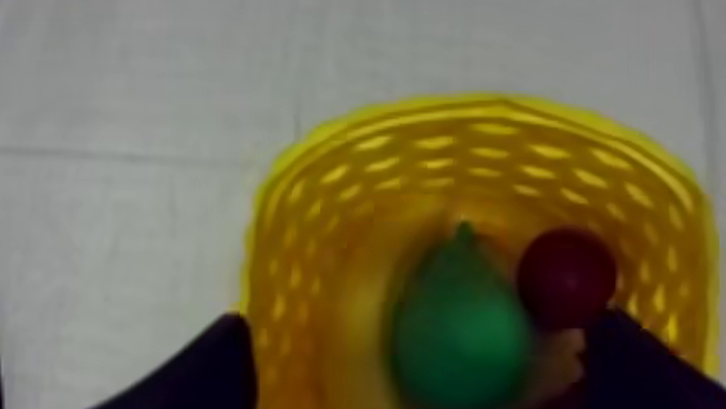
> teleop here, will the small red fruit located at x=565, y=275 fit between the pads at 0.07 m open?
yes
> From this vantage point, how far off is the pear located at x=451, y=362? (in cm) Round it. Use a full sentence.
In this image, the depth of the pear located at x=451, y=362 is roughly 27 cm.
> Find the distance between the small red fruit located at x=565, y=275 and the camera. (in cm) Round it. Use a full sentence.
From the lens, the small red fruit located at x=565, y=275 is about 29 cm away.
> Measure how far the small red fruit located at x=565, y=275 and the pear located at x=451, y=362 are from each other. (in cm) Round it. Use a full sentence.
From the small red fruit located at x=565, y=275 to the pear located at x=451, y=362 it is 6 cm.
